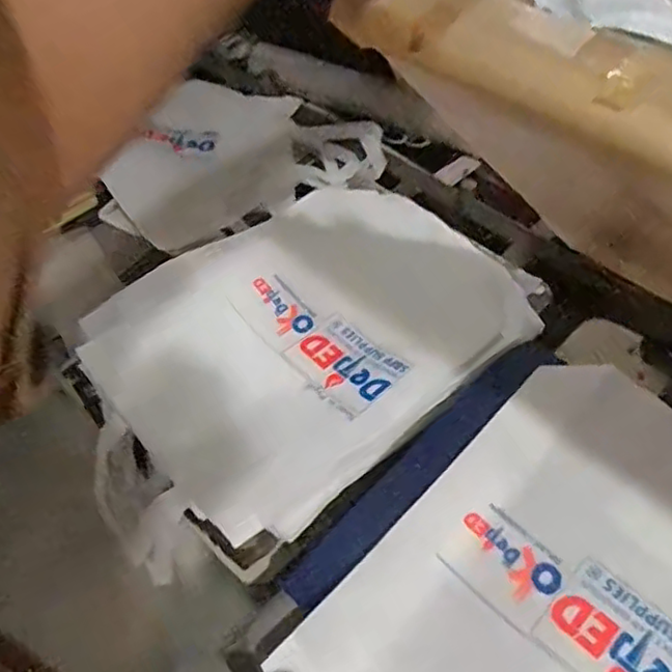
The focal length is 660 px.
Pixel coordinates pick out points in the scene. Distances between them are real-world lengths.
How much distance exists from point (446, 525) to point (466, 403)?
13.2 cm

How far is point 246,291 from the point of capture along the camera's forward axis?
30.00 inches

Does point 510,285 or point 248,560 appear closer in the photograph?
point 248,560

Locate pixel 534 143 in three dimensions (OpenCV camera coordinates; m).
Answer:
(0.303, -0.293, 1.010)

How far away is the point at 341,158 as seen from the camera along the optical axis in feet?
3.425

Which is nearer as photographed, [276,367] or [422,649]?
[422,649]

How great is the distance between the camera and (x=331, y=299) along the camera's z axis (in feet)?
2.556

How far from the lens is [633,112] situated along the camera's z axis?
0.213 meters

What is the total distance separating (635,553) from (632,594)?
3.6cm

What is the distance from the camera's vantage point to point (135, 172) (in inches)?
40.46

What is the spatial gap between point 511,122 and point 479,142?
5.6cm

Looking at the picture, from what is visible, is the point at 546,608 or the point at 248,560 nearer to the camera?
the point at 546,608

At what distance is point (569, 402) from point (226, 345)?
35.9 centimetres

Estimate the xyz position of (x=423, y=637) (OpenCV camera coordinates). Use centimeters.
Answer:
(7.0, 24.1, 53.0)

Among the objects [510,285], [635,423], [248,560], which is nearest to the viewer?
[635,423]

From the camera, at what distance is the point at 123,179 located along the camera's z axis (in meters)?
1.015

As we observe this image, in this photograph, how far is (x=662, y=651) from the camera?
50.5cm

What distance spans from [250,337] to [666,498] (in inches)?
17.25

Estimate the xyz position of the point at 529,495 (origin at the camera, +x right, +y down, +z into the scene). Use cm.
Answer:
(17.0, 14.0, 58.2)

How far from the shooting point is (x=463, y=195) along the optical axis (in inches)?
40.16

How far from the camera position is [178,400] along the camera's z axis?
68.3 centimetres

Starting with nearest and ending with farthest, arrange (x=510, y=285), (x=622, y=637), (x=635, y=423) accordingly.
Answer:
(x=622, y=637) → (x=635, y=423) → (x=510, y=285)

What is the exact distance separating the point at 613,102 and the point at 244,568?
60.5 centimetres
